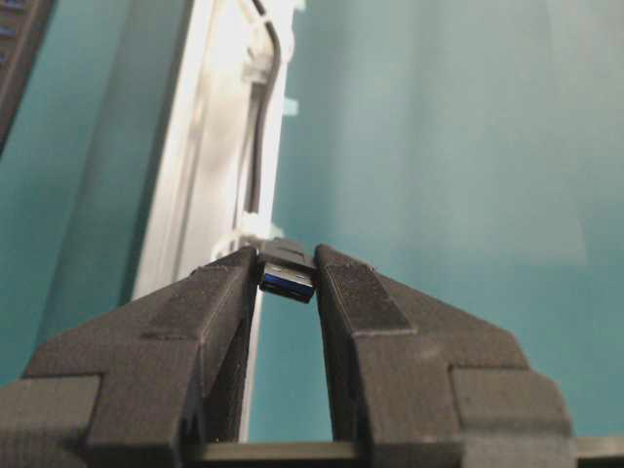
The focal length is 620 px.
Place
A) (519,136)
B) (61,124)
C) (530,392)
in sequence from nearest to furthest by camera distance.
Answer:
(530,392)
(61,124)
(519,136)

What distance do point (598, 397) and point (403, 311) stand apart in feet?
0.92

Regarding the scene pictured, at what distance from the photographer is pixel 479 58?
1.406 feet

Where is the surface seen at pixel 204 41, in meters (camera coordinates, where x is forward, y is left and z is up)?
(0.373, 0.057, 0.114)

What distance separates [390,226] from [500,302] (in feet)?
0.24

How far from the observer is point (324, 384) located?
30.8cm

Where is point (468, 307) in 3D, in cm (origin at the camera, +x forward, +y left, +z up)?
(33.9, -9.2, -4.2)

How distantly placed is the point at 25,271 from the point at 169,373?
0.26 metres

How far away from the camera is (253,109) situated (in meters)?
0.35

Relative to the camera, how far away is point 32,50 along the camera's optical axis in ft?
1.18

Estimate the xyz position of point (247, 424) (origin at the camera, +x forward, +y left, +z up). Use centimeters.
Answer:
(28.4, 2.4, -8.9)

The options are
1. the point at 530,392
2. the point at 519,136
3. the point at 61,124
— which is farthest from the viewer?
the point at 519,136

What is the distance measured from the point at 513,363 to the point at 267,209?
0.26m

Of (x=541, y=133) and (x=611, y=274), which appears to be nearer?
(x=611, y=274)

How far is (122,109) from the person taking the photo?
35.8cm

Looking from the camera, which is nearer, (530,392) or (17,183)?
(530,392)

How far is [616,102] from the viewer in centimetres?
43.3

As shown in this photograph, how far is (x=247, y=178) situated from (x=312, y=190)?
1.66 inches

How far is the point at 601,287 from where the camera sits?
0.36 metres

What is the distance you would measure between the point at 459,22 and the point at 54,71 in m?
0.28

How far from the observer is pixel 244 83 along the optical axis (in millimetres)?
361

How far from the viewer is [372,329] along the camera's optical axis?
8.9cm

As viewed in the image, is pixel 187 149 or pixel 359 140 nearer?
pixel 187 149
